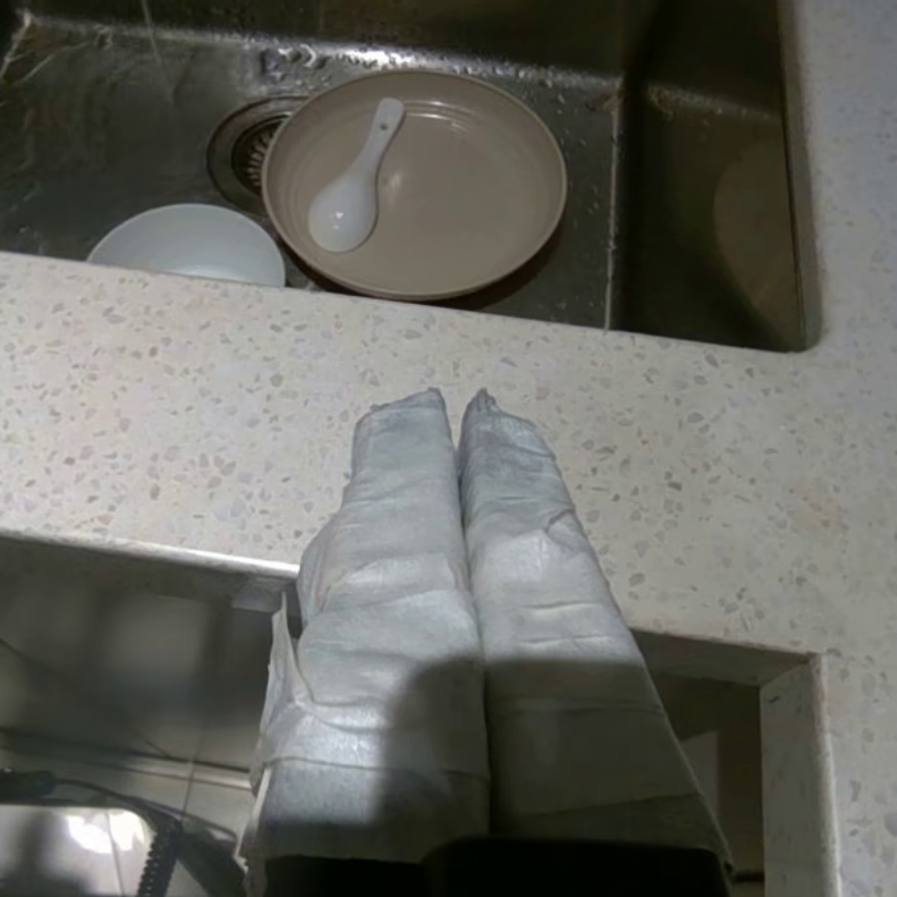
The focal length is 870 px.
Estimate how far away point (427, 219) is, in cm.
58.8
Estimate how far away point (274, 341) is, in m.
0.290
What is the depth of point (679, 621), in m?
0.248
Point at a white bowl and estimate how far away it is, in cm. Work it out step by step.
Location: (184, 239)
Opposite edges: (112, 229), (278, 250)
Size in the image = √((278 - 112)² + (250 - 229)²) = 167 px
True size ≈ 10.7 cm
Depth = focal length · true size / size in the image = 870 · 10.7 / 167 = 55.7 cm
